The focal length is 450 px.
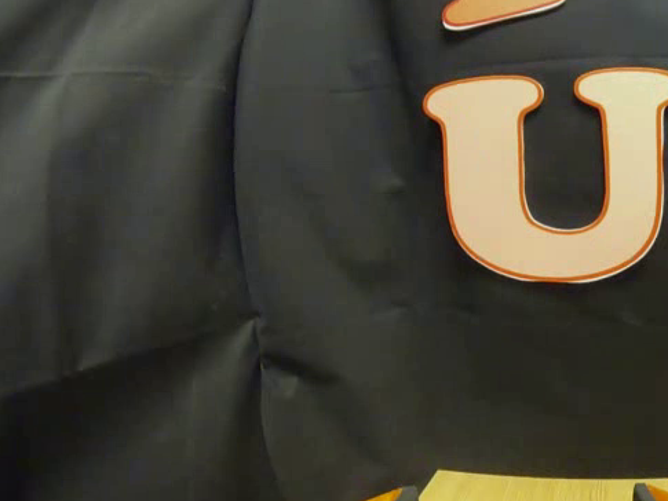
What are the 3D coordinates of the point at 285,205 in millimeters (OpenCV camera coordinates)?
(-69, -68, 604)

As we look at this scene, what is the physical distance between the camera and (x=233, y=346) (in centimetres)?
57.3

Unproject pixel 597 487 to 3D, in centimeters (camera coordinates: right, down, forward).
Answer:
(37.4, 42.5, 49.8)

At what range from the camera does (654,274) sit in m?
0.430

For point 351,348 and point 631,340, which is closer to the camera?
point 631,340

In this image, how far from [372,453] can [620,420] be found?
386mm

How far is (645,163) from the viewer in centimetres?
41.6

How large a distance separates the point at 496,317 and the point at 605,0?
1.729 feet

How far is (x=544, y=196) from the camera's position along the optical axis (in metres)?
0.499

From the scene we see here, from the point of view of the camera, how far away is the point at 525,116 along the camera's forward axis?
50.0 centimetres

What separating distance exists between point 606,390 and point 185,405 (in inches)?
22.31

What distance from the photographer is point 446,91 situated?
21.80 inches

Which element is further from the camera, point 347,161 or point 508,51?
point 347,161

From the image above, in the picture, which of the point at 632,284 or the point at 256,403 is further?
the point at 256,403

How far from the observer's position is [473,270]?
0.573 meters

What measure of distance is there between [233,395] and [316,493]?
21.7cm

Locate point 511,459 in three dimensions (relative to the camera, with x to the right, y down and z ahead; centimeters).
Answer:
(26.0, 38.1, 58.9)

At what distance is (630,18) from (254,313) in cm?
66.2

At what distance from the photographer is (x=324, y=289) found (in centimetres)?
60.8

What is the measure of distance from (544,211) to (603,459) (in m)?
0.445

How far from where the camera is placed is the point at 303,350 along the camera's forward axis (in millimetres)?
599
